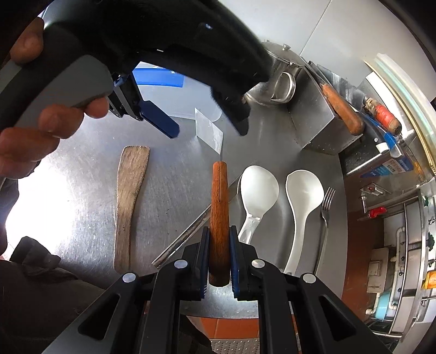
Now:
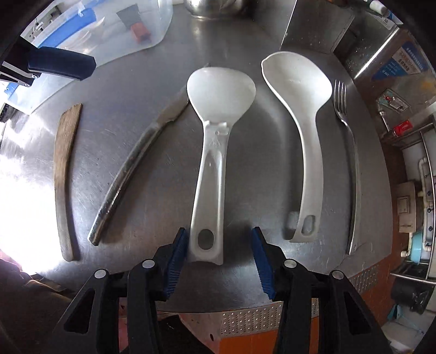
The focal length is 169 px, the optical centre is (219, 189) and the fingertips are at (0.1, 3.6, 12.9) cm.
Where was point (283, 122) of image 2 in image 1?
[287, 215]
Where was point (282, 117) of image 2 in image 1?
[288, 212]
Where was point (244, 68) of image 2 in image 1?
[271, 164]
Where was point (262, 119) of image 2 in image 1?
[276, 211]
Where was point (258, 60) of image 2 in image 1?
[282, 158]
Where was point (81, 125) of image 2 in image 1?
[149, 170]
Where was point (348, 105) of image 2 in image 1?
[332, 202]
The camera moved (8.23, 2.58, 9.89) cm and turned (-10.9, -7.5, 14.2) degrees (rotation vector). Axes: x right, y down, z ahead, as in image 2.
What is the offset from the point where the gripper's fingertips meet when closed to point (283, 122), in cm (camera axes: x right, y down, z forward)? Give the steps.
Same point in image 1: (287, 215)
Lens distortion: too large to triangulate
Depth: about 13.4 cm
Right of the camera: about 5.7 cm
Down from the camera: about -5.9 cm
Offset = (right, down, depth) - fingertips = (5.7, -5.9, 13.4) - (0.1, 3.6, 12.9) = (5.6, -9.5, 0.5) cm
Is that point where the fingertips would close? no
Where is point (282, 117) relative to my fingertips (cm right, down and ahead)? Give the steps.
Same point in image 1: (288, 212)
Lens distortion: too large to triangulate
Depth: about 13.5 cm
Right of the camera: about 5.7 cm
Down from the camera: about -6.5 cm
Offset = (right, down, depth) - fingertips = (5.7, -6.5, 13.5) - (0.1, 3.6, 12.9) = (5.6, -10.1, 0.6) cm
Is that point where the fingertips would close? no
